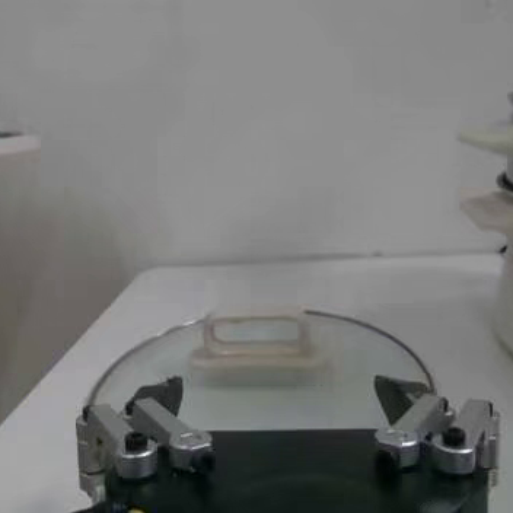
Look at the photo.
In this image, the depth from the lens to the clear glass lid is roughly 42.8 centimeters.
